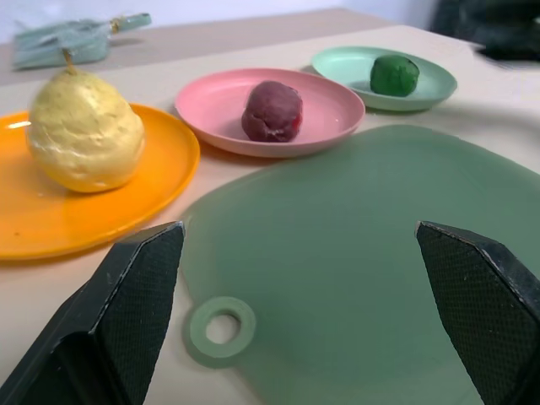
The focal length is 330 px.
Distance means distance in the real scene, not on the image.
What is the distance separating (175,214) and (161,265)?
0.158 meters

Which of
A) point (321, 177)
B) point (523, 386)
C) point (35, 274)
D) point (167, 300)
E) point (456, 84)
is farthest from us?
point (456, 84)

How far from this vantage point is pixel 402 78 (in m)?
0.390

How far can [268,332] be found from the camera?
172mm

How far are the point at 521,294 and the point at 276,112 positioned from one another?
0.241m

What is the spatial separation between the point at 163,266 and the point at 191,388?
0.093m

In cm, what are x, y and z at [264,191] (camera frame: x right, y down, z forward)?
(-0.4, -1.0, 26.2)

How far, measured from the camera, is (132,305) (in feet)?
0.220

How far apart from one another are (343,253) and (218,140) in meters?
0.140

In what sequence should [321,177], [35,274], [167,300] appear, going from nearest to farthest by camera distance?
[167,300] < [35,274] < [321,177]

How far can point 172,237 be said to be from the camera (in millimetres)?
92

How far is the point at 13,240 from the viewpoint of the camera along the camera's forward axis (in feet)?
0.658

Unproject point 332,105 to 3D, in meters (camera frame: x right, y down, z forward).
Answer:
(0.071, -0.111, 0.377)

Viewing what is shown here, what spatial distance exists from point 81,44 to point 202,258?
43.0 cm

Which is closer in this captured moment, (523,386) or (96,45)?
(523,386)

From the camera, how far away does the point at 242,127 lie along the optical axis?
300 mm

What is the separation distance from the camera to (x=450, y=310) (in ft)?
0.275

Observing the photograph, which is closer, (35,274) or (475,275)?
(475,275)

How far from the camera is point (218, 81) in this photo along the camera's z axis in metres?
0.384

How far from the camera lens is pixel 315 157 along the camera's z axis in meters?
0.305

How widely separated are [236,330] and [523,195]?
0.868 ft

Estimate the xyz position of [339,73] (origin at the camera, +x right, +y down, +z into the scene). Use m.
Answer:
(0.097, -0.182, 0.465)

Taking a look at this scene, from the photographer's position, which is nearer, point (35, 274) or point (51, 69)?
point (35, 274)
